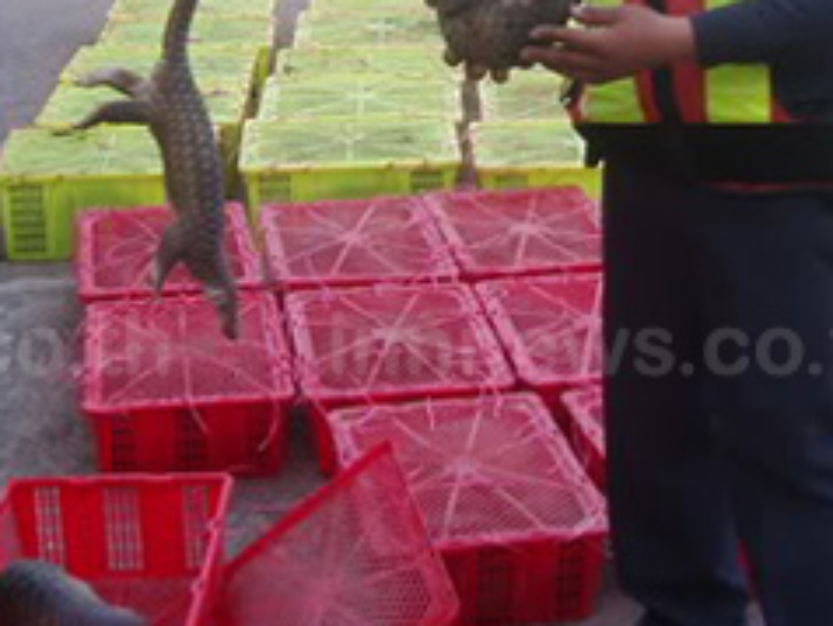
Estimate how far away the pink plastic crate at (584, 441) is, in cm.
411.3
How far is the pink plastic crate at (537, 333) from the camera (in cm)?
460.0
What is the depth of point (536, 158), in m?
5.668
